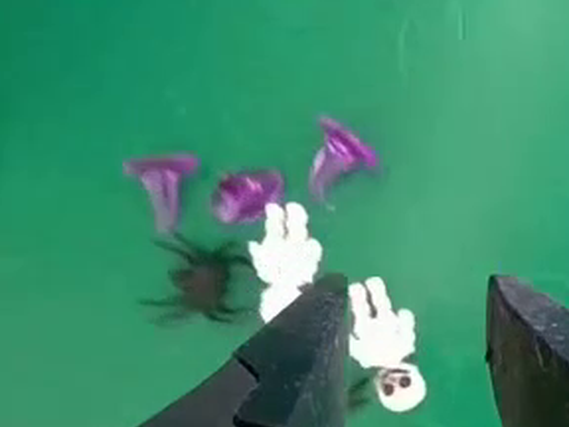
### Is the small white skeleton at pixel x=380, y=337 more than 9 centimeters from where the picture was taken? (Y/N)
Y

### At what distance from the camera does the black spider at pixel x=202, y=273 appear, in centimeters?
19.5 centimeters, roughly.

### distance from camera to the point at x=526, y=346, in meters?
I'd say 0.082 meters.

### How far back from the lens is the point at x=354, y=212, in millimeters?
Approximately 188 millimeters.

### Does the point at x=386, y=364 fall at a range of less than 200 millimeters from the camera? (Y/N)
Y

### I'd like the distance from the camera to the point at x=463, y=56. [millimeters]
Around 190 millimeters.

